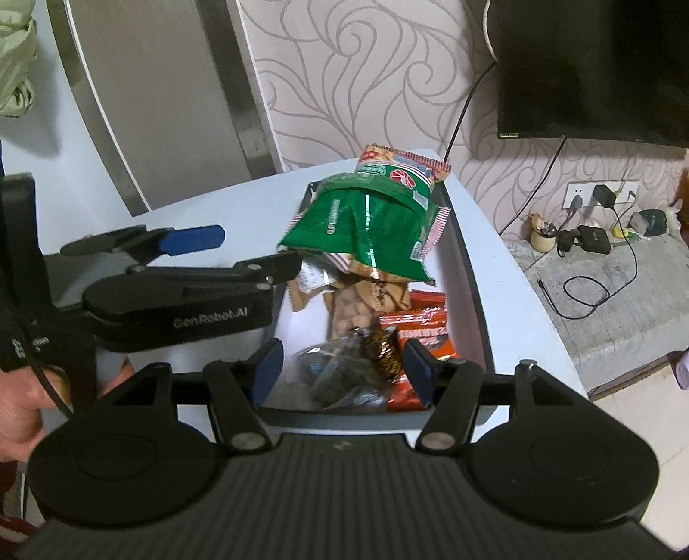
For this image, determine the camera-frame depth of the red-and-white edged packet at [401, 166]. roughly 33.7 cm
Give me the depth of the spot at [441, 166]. roughly 35.5 cm
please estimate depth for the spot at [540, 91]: roughly 46.8 cm
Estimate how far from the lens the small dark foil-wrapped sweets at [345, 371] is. roughly 22.4 cm
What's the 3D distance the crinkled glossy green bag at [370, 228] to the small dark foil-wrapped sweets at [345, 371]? roughly 11.1 cm
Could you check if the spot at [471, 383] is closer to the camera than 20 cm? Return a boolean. true
